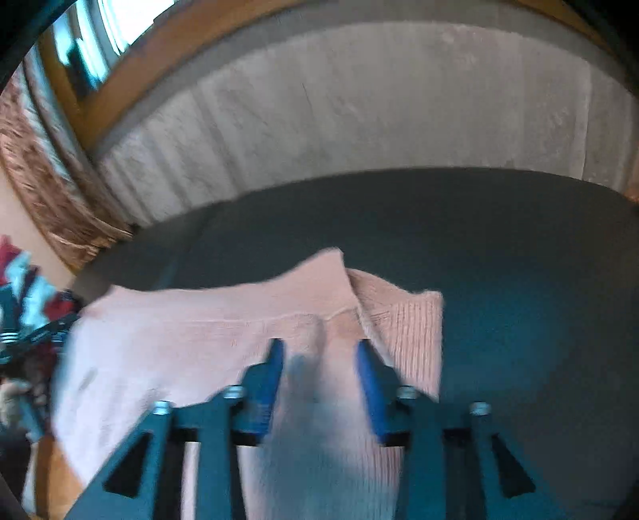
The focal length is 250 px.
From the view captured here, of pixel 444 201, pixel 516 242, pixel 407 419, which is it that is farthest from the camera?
pixel 444 201

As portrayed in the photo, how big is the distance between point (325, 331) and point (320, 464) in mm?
93

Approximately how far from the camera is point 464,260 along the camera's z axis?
0.222 m

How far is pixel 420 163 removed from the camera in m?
0.359

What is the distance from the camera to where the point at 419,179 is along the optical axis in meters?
0.347

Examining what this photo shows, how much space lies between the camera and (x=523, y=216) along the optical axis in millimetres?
235

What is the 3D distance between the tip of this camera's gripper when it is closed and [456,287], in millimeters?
151

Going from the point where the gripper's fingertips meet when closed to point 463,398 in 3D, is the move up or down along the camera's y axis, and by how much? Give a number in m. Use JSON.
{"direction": "down", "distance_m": 0.052}

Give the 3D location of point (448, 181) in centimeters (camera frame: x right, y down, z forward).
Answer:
(20.3, -14.7, 32.5)

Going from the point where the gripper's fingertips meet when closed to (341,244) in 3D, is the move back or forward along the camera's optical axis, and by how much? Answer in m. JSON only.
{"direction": "forward", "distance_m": 0.160}

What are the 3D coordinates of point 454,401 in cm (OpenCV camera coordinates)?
(9.8, 9.0, 14.0)

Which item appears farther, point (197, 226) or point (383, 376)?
point (197, 226)

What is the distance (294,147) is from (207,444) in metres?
0.424

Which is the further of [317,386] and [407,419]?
[317,386]

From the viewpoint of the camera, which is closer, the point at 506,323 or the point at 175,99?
the point at 506,323

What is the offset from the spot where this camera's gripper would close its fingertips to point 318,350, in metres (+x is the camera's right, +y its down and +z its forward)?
(-0.001, 0.014, 0.036)

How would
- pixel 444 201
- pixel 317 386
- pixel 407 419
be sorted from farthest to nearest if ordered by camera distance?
pixel 444 201
pixel 317 386
pixel 407 419

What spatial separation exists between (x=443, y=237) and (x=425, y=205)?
0.069 m

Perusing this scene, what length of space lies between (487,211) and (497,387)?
0.750 feet

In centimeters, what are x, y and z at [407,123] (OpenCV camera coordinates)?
(14.1, -24.1, 31.5)

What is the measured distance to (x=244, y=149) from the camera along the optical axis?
400mm

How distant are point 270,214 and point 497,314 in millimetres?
342

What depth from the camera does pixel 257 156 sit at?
40.7cm

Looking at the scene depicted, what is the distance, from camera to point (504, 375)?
13.8 cm

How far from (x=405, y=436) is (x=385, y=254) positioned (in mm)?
214

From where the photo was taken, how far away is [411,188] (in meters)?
0.333

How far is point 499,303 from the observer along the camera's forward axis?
0.179 metres
